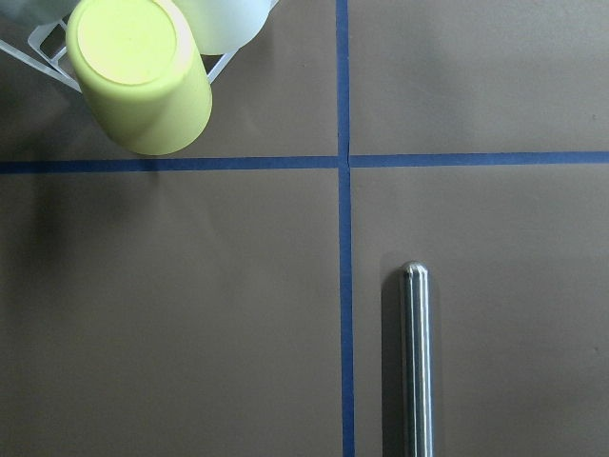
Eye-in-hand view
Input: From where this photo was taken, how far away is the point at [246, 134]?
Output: 35.7 cm
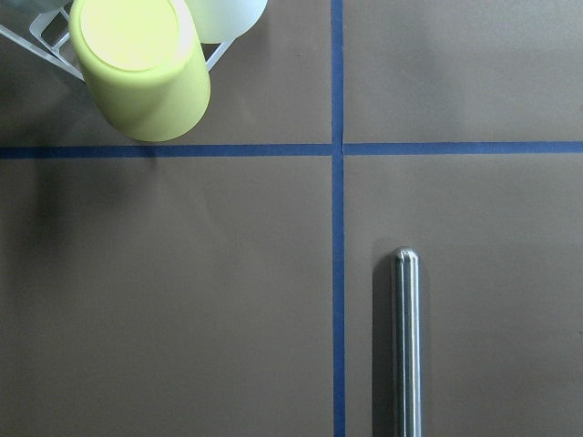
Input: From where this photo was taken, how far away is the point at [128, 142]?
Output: 35.0 cm
